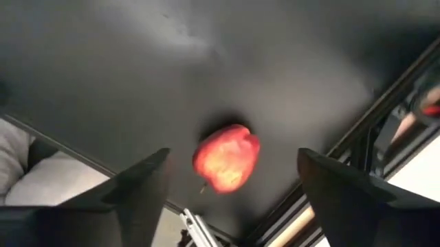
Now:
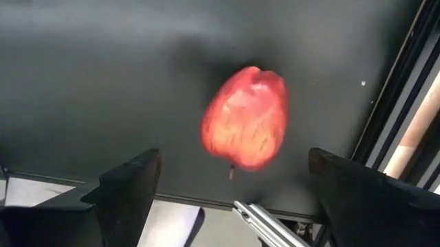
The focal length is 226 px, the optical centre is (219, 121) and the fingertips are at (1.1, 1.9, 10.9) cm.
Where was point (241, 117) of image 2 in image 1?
[229, 158]
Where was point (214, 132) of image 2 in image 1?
[207, 160]
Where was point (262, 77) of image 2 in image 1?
[249, 138]
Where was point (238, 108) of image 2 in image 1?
[229, 152]
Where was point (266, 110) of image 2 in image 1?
[245, 160]
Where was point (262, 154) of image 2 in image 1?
[231, 185]
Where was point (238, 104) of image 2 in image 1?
[230, 149]
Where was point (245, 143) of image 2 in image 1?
[225, 175]
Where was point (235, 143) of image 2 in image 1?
[219, 172]
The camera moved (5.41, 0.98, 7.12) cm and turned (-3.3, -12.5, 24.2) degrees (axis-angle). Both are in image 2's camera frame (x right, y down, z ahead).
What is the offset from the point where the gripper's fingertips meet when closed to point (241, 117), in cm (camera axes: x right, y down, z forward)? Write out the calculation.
Match in image 1: (229, 158)
Lens distortion: small
With the camera's turn undone = (229, 158) rotated by (3.3, 12.5, -24.2) degrees = (290, 128)
Disparity in x = 290 - 241 = 49 px
Pixels from centre = 290 - 219 = 71 px
Depth = (focal length · move right - pixels from centre · move ahead) / disparity = (226 · 5.41 - 71 · 7.12) / 49 = (1222.66 - 505.52) / 49 = 717.14 / 49 = 14.6 cm
Right of the camera = (x - centre x) · depth / focal length = (241 - 219) · 14.6 / 226 = 1.4 cm
Down from the camera = (y - centre y) · depth / focal length = (117 - 121) · 14.6 / 226 = -0.3 cm
From the fingertips = (right, down, depth) - fingertips = (1.4, -0.3, 14.6) - (1.1, 1.9, 10.9) = (0.3, -2.2, 3.7) cm
Between the fingers? no
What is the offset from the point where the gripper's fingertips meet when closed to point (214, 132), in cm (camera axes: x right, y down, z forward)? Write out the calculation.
Match in image 1: (207, 160)
Lens distortion: small
With the camera's turn undone = (207, 160) rotated by (3.3, 12.5, -24.2) degrees = (270, 139)
Disparity in x = 270 - 214 = 56 px
Pixels from centre = 270 - 219 = 51 px
Depth = (focal length · move right - pixels from centre · move ahead) / disparity = (226 · 5.41 - 51 · 7.12) / 56 = (1222.66 - 363.12) / 56 = 859.54 / 56 = 15.3 cm
Right of the camera = (x - centre x) · depth / focal length = (214 - 219) · 15.3 / 226 = -0.3 cm
Down from the camera = (y - centre y) · depth / focal length = (132 - 121) · 15.3 / 226 = 0.7 cm
From the fingertips = (right, down, depth) - fingertips = (-0.3, 0.7, 15.3) - (1.1, 1.9, 10.9) = (-1.4, -1.2, 4.4) cm
Between the fingers? no
